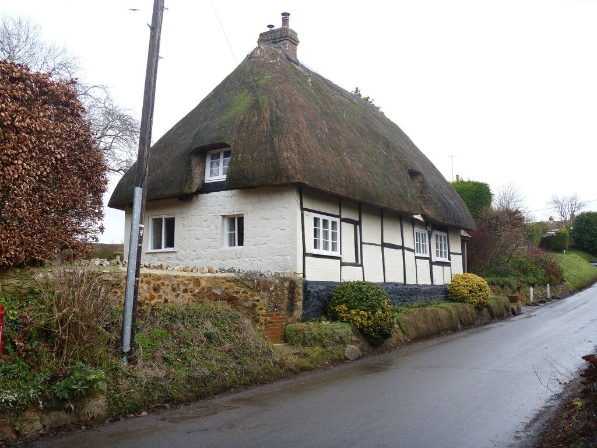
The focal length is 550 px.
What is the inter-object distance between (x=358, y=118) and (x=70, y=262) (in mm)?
11943

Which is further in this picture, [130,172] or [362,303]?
[130,172]

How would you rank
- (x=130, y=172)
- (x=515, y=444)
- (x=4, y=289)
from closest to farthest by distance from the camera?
(x=515, y=444) < (x=4, y=289) < (x=130, y=172)

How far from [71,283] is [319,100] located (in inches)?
415

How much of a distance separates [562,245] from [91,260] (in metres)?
46.1

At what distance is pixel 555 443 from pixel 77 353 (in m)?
5.47

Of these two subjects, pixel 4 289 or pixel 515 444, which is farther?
pixel 4 289

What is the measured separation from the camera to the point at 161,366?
7.71 meters

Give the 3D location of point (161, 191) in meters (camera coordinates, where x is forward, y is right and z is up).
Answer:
(13.95, -3.46, 0.82)

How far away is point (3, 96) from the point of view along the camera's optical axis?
821cm

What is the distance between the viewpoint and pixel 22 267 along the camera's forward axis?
327 inches

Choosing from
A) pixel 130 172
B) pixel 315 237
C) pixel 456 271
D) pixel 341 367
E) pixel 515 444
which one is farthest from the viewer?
pixel 456 271

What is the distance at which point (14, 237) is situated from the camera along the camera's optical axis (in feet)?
26.2

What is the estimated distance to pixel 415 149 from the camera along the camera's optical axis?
72.4 feet

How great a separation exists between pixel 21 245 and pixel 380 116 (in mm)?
16453

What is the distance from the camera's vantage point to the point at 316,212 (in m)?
13.3

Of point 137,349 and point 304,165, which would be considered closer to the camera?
point 137,349

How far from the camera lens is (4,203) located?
318 inches

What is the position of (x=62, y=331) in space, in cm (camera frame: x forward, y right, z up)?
(685, -293, -133)

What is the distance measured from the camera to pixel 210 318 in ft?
30.8

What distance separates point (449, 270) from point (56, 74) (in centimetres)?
1661

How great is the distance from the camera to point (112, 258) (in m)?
20.5

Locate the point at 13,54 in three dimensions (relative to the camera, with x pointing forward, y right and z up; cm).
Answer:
(1953, -1013, 601)
